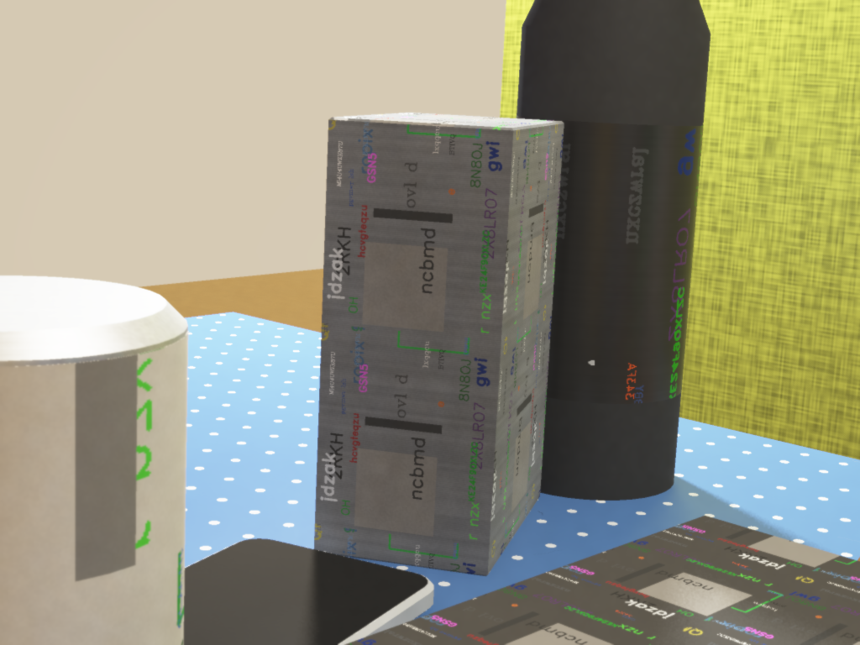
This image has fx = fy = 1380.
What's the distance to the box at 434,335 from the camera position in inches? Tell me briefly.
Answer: The box at 434,335 sits 17.9 inches from the camera.
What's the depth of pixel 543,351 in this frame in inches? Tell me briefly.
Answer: In camera coordinates, pixel 543,351 has a depth of 20.9 inches.
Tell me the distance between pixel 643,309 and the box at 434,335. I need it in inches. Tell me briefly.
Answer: The actual distance between pixel 643,309 and the box at 434,335 is close to 4.8 inches.
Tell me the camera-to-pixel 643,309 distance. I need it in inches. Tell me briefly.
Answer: Pixel 643,309 lies at roughly 21.4 inches from the camera.
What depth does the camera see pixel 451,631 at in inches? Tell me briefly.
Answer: The distance from the camera to pixel 451,631 is 13.6 inches.
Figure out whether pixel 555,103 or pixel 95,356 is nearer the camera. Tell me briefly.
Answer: In the depth comparison of pixel 95,356 and pixel 555,103, the closer one is pixel 95,356.
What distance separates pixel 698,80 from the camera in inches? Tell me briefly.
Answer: Pixel 698,80 sits 21.2 inches from the camera.
